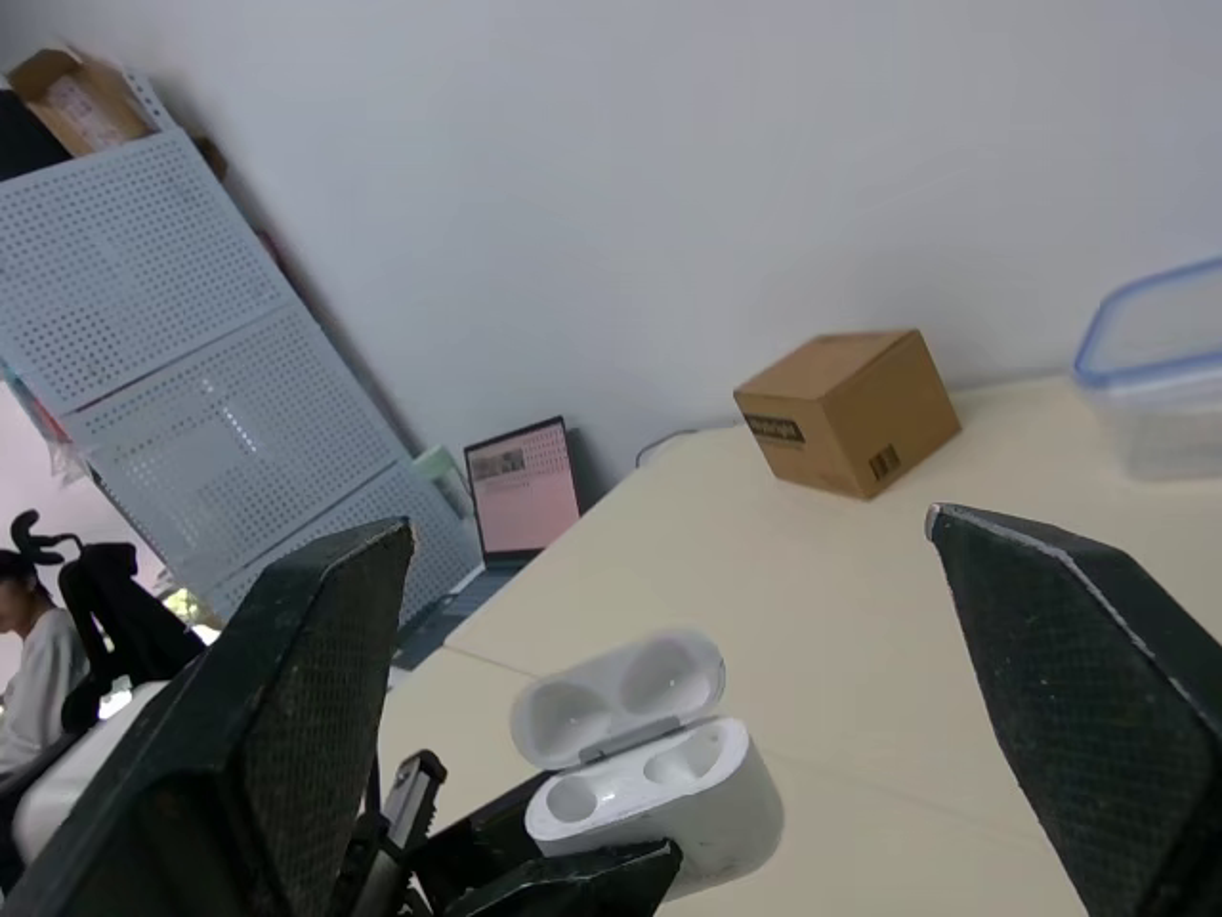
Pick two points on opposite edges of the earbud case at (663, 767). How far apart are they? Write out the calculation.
True size ≈ 5.1 cm
Endpoints: (527, 825), (747, 733)
Size in the image = √((747 − 527)² + (825 − 733)²) = 238 px
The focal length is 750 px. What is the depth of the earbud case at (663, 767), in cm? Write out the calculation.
Depth = focal length × true size / size in the image = 750 × 5.1 / 238 = 16.1 cm
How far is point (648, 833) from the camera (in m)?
0.15
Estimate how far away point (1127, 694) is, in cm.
6.6
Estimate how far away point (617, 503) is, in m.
0.87
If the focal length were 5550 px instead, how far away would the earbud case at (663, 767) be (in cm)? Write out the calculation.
Depth = focal length × true size / size in the image = 5550 × 5.1 / 238 = 118.9 cm
